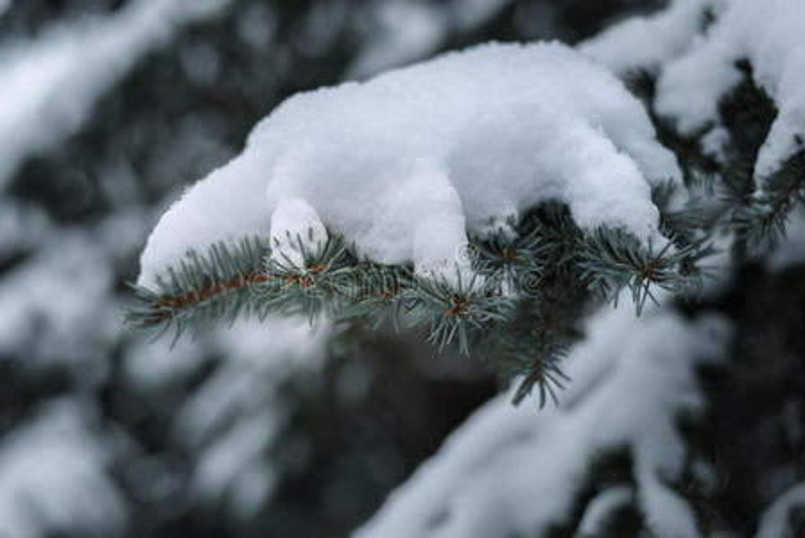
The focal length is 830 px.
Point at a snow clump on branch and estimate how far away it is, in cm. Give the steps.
Position in the image: (434, 162)
Edges: (160, 221), (649, 124)
Size in the image = √((649 - 160)² + (221 - 124)²) = 499 px
Real size ≈ 22.0 cm
Depth = focal length × real size / size in the image = 830 × 22.0 / 499 = 36.6 cm
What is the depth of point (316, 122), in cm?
37.7
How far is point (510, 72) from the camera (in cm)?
40.9
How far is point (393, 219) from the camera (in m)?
0.345
